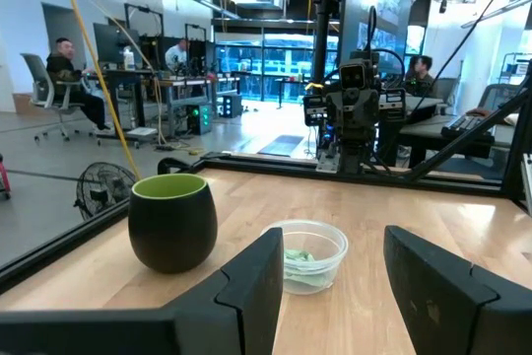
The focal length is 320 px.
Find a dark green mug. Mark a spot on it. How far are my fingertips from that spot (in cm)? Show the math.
Where the fingertips would meet: at (331, 236), depth ≈ 11.0 cm
Dark green mug: at (173, 227), depth ≈ 35.6 cm
Forward = object depth − fingertip depth = 35.6 − 11.0 = 24.6 cm
Right of the fingertips ≈ -15.4 cm
Down from the fingertips ≈ 3.3 cm
Straight-line distance = √(forward² + right² + down²) = √(24.6² + (-15.4)² + 3.3²) = 29.2 cm
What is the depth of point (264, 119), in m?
5.582
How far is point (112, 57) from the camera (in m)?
4.302
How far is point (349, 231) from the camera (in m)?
0.530
